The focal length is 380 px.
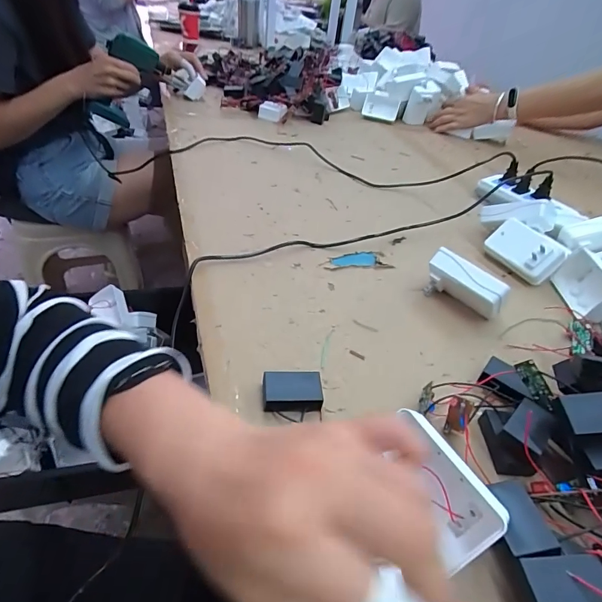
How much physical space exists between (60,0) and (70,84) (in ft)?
0.577

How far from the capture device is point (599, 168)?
0.740 metres

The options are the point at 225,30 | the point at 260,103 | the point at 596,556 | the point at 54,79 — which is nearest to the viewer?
the point at 596,556

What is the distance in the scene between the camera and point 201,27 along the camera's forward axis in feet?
5.482

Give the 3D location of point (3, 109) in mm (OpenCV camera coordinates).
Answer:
(-575, -371, 740)

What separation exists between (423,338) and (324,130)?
0.683 meters

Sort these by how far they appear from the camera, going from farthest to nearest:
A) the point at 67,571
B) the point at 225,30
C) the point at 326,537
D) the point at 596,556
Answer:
the point at 225,30 → the point at 67,571 → the point at 596,556 → the point at 326,537

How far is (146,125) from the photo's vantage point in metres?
1.474

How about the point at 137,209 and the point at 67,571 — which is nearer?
the point at 67,571

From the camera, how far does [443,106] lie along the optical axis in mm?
1003

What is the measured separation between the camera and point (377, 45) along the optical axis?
152.6 cm

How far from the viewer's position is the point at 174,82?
0.914m

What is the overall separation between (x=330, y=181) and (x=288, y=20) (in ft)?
5.301

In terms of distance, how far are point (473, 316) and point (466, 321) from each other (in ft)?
0.053

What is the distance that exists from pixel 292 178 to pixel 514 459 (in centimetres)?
54.0

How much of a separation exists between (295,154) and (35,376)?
62.5 cm

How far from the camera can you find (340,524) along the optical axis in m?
0.132

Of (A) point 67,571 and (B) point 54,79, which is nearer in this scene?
(A) point 67,571

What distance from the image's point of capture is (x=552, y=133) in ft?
3.154

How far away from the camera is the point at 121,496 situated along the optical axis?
609 millimetres

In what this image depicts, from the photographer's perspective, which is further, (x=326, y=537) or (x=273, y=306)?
(x=273, y=306)

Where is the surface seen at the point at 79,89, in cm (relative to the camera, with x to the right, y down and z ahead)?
(-45.8, -43.8, 79.3)

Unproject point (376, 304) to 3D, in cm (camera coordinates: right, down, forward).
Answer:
(8.6, 0.4, 43.5)
